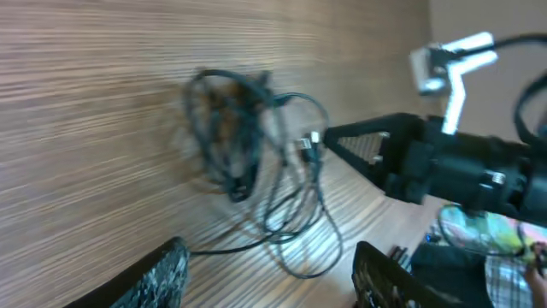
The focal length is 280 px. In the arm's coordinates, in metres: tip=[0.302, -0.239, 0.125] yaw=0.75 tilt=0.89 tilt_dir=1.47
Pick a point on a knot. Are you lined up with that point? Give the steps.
Knot: pixel (230, 136)
Going straight down, the gripper lands at: (138, 212)
Gap right in the picture ~ 0.077 m
Gap up in the picture ~ 0.062 m
Picture right, in the arm's axes = (cos(yaw), sin(yaw)) = (cos(0.75), sin(0.75)) = (0.732, 0.682)
Picture up, in the arm's axes = (-sin(yaw), cos(yaw)) = (-0.682, 0.732)
Move = gap right * picture right + gap up * picture up = 0.077 * (0.732, 0.682) + 0.062 * (-0.682, 0.732) = (0.014, 0.098) m
Target = tip + move = (0.302, -0.239) + (0.014, 0.098) = (0.316, -0.141) m
Length of the move = sqrt(0.014**2 + 0.098**2) = 0.099 m
Lined up (within 0.02 m)? 0.099 >= 0.02, so no
